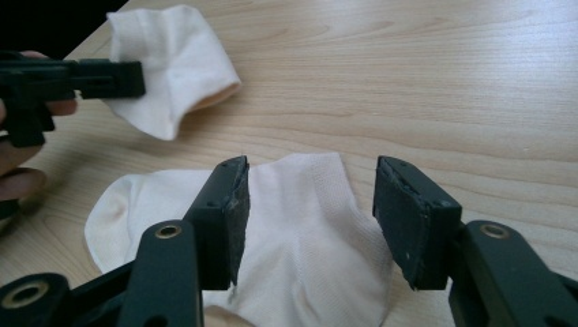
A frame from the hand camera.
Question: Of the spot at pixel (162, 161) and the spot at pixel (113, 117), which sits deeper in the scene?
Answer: the spot at pixel (113, 117)

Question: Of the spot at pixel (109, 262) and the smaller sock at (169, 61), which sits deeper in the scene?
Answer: the smaller sock at (169, 61)

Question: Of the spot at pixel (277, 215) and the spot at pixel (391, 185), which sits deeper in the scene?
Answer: the spot at pixel (277, 215)

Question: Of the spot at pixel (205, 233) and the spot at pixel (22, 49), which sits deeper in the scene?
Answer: the spot at pixel (22, 49)

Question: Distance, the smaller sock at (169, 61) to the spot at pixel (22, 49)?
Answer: 40.0 cm

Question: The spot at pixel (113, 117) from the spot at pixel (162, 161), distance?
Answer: 10.7 cm

